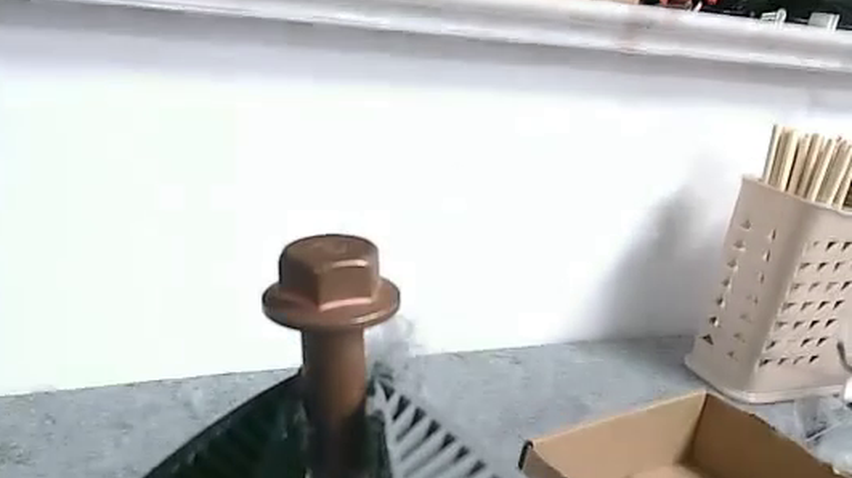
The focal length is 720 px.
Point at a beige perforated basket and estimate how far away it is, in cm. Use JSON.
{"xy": [775, 315], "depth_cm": 61.8}
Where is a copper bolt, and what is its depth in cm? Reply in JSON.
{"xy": [329, 295], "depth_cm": 11.9}
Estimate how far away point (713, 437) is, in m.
0.524
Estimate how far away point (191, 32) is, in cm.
48.9
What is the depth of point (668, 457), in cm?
52.9
